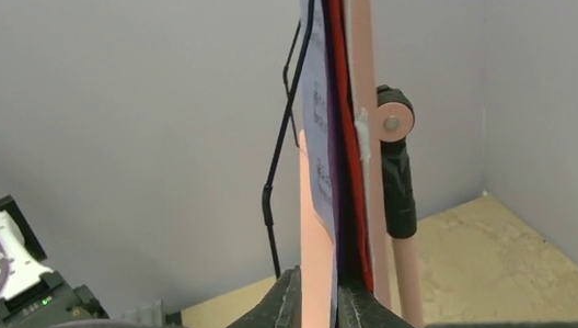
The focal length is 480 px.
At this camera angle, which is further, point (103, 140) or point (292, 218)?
point (292, 218)

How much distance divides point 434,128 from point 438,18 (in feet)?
0.732

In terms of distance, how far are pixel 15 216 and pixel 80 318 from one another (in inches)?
10.48

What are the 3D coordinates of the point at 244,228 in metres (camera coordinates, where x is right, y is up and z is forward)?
(-0.086, -0.128, 0.952)

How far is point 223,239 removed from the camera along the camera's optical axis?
0.951 m

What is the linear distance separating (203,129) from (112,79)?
16.5 centimetres

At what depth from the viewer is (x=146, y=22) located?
743 mm

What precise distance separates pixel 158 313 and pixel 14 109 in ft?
1.488

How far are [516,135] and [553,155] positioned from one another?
102mm

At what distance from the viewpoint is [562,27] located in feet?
2.292

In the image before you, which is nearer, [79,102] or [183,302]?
[79,102]

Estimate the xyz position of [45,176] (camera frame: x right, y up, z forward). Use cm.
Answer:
(-40.0, -2.0, 81.2)

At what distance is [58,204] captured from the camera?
0.839m

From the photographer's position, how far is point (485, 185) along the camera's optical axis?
3.463 feet

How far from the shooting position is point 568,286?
30.71 inches

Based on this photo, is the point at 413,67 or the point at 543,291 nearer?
the point at 543,291

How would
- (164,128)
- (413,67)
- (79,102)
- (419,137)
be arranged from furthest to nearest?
(419,137)
(413,67)
(164,128)
(79,102)

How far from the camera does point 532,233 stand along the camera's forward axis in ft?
2.968

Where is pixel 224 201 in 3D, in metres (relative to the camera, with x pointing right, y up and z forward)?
(-0.119, -0.070, 0.914)

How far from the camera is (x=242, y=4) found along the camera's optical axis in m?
0.764

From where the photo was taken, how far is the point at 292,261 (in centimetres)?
101.6

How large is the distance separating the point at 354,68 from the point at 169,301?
3.155 feet

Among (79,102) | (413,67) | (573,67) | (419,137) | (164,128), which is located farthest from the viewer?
(419,137)
